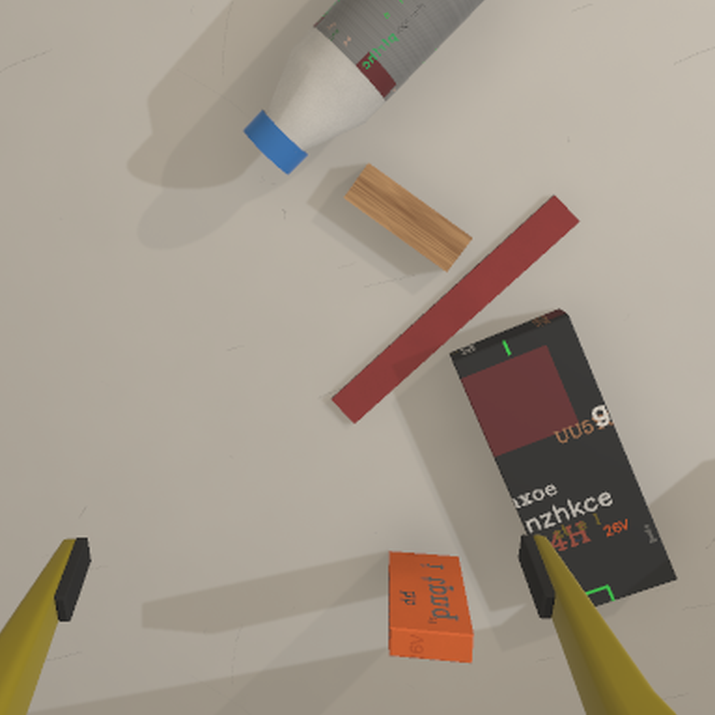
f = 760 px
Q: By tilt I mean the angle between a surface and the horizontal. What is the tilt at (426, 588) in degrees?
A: 90 deg
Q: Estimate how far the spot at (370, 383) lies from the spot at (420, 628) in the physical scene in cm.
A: 12 cm
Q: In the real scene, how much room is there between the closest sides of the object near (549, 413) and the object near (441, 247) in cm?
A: 4 cm
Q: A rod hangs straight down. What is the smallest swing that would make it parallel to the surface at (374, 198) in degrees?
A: 90 deg
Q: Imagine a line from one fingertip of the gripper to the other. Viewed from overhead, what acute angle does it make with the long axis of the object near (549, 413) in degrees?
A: 66 deg
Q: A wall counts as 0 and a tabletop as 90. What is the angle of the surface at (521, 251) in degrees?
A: 90 deg
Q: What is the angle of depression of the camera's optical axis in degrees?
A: 77 deg
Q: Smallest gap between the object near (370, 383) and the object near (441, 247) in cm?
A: 1 cm
